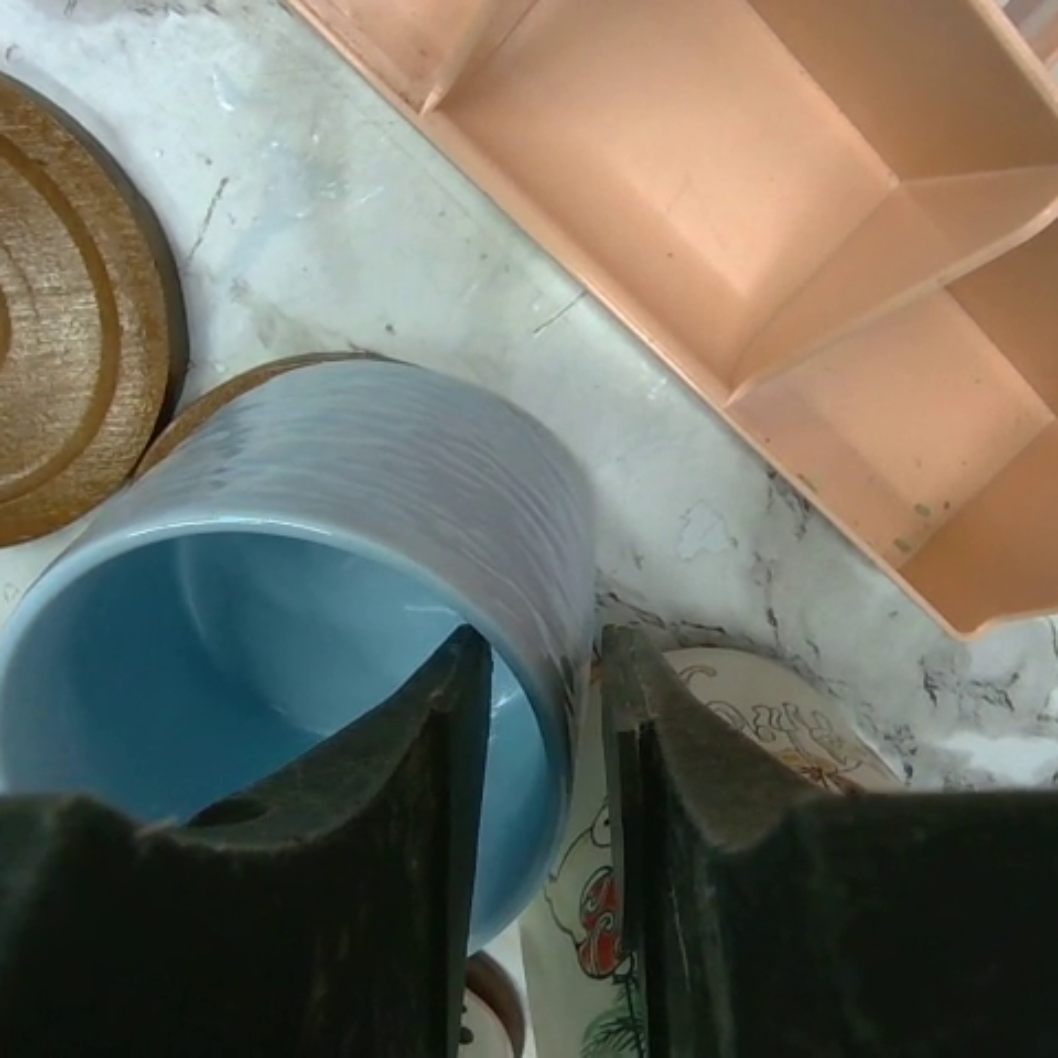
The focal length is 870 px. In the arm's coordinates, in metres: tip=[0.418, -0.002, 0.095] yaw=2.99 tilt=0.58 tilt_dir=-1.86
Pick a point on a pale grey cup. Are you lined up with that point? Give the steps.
Pale grey cup: at (358, 508)
Going straight down, the gripper lands at: (546, 639)
Gap right in the image ≈ -0.027 m
Gap up in the image ≈ 0.028 m
Image right, in the arm's axes = (cos(yaw), sin(yaw)) = (cos(2.99), sin(2.99)) = (-0.989, 0.151)
Image up, in the arm's axes = (-sin(yaw), cos(yaw)) = (-0.151, -0.989)
Move = gap right × image right + gap up × image up = -0.027 × (-0.989, 0.151) + 0.028 × (-0.151, -0.989) = (0.022, -0.032) m
Goal = tip + move = (0.418, -0.002) + (0.022, -0.032) = (0.440, -0.034) m
Distance to move = √(0.022² + (-0.032)²) = 0.039 m
Lined up (within 0.02 m)? 0.039 ≥ 0.02, so no
